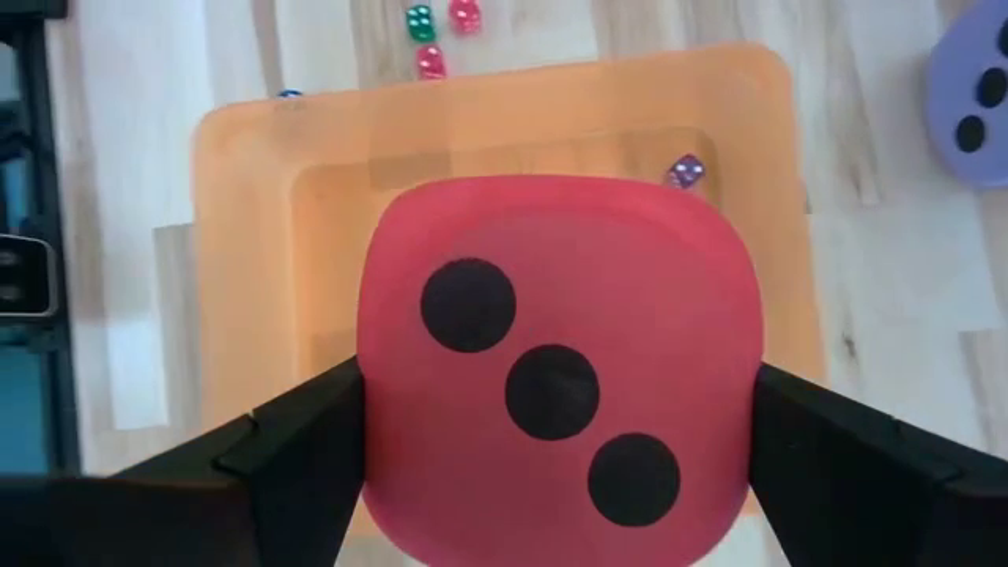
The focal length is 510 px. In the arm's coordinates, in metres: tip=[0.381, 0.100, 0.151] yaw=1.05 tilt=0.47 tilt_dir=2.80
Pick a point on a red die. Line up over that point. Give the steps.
Red die: pixel (559, 370)
Spot straight below the gripper: (554, 373)
Offset right in the image ≈ 0.000 m
Offset up in the image ≈ 0.002 m
Image right, in the arm's axes = (cos(yaw), sin(yaw)) = (cos(1.05), sin(1.05)) = (0.498, 0.867)
Image up, in the arm's axes = (-sin(yaw), cos(yaw)) = (-0.867, 0.498)
Move = offset right × image right + offset up × image up = 0.000 × (0.498, 0.867) + 0.002 × (-0.867, 0.498) = (-0.002, 0.001) m
Goal = tip + move = (0.381, 0.100) + (-0.002, 0.001) = (0.379, 0.101) m
Distance to move = √((-0.002)² + 0.001²) = 0.002 m
Already lined up (within 0.02 m)? 0.002 < 0.02, so yes
